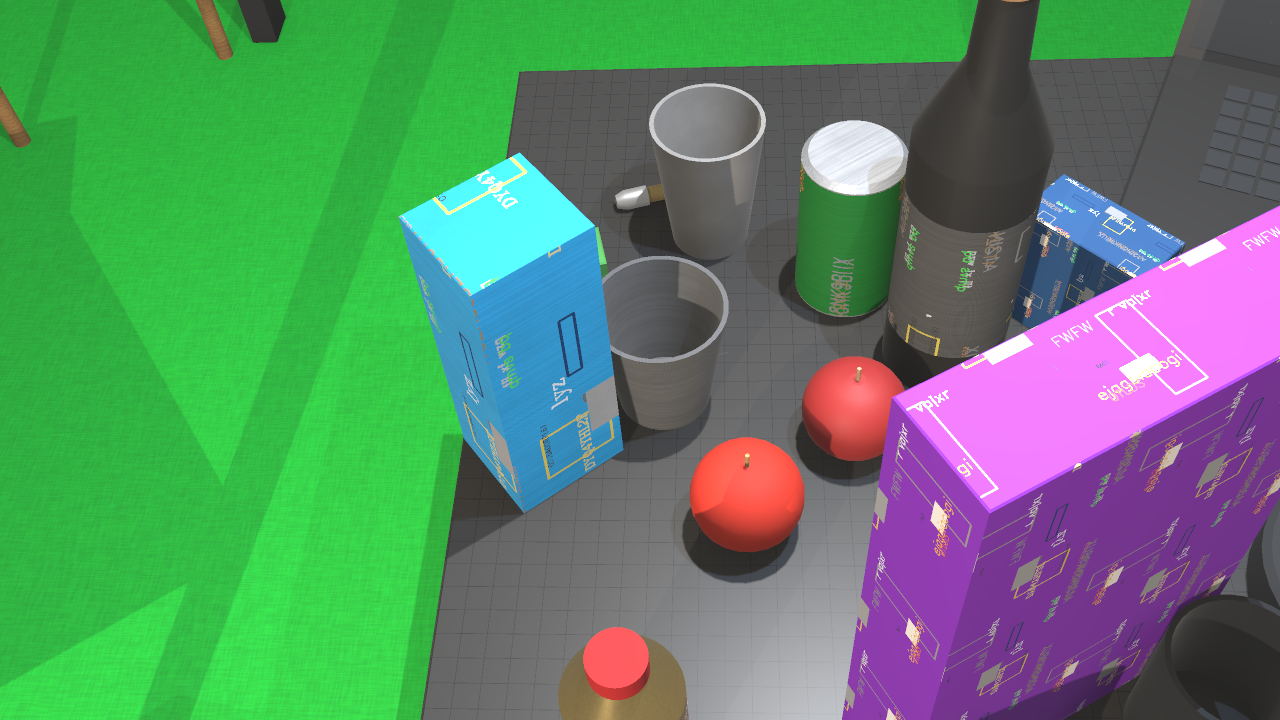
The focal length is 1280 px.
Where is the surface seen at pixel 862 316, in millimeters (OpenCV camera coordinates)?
(150, -29, 864)

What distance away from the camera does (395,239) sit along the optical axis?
2026mm

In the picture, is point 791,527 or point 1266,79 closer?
point 791,527

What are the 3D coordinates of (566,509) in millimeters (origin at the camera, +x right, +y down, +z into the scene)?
(-45, 91, 784)

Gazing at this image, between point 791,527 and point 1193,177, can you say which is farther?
point 1193,177

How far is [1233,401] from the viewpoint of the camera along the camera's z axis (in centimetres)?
46.5

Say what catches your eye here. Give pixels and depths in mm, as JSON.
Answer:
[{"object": "plug", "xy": [639, 196], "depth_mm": 929}, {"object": "box", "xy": [519, 326], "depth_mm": 664}]

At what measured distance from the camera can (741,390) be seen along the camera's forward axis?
83.2 centimetres

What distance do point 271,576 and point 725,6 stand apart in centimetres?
131.2

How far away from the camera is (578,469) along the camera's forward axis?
2.589ft

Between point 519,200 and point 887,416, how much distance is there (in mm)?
254

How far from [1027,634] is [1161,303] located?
0.509 ft

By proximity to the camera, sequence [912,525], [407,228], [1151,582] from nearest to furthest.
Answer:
[912,525] → [1151,582] → [407,228]

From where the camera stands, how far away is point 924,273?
742mm

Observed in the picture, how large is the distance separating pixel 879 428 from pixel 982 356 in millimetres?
291

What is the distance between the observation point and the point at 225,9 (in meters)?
2.431

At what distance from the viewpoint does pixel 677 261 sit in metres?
0.790

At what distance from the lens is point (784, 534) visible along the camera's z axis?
0.730 m
